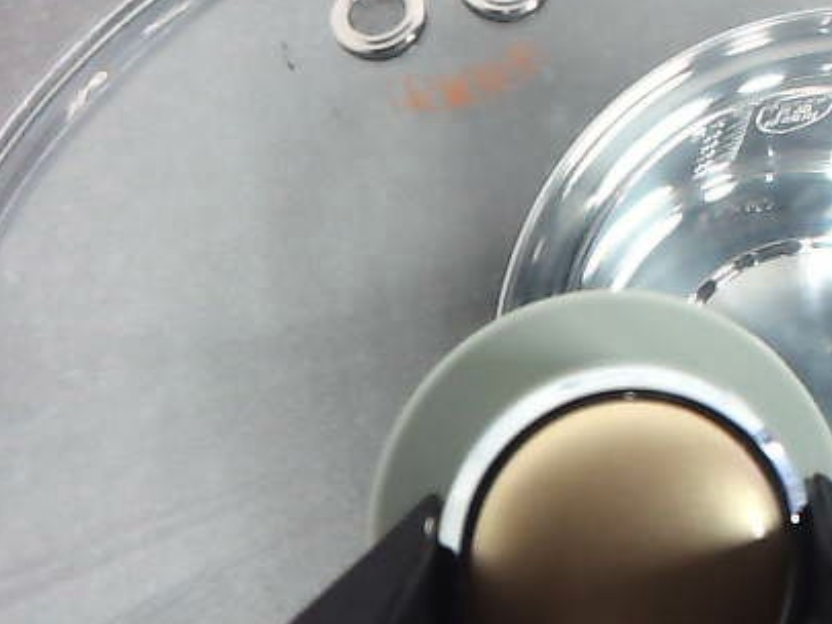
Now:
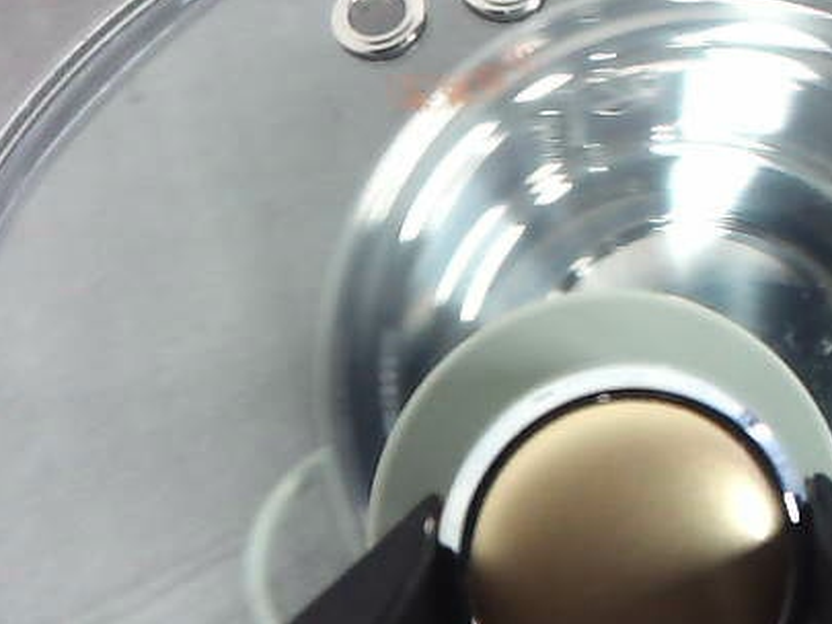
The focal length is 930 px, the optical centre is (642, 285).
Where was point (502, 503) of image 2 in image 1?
moved
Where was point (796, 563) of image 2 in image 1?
on the gripper
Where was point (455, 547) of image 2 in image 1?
on the gripper
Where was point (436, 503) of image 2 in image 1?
on the gripper
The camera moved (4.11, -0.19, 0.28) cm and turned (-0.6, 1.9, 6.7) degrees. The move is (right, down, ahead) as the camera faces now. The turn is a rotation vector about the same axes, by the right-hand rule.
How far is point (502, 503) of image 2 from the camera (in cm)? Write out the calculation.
Match in image 1: it moved, so can't triangulate
Depth by eye ≈ 10.8 cm
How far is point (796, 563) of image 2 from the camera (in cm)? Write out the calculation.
Match in image 1: it moves with the camera, so can't triangulate
Depth by eye ≈ 10.8 cm
